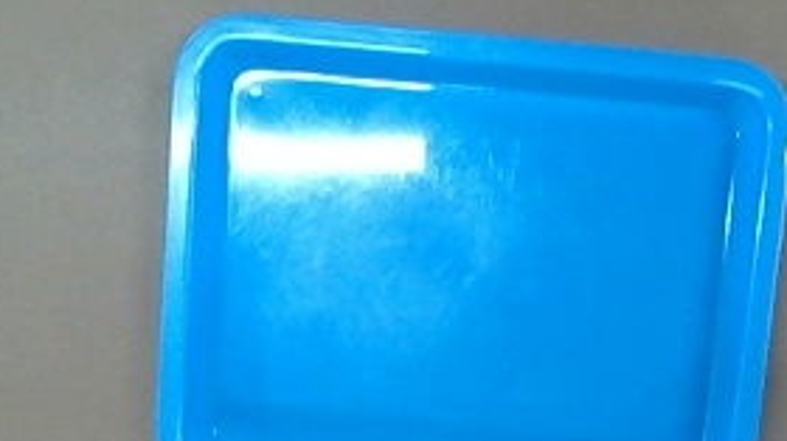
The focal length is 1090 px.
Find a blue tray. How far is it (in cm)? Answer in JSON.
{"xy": [473, 265], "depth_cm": 62.2}
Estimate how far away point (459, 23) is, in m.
0.605
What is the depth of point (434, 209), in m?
0.618
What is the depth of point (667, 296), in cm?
62.3
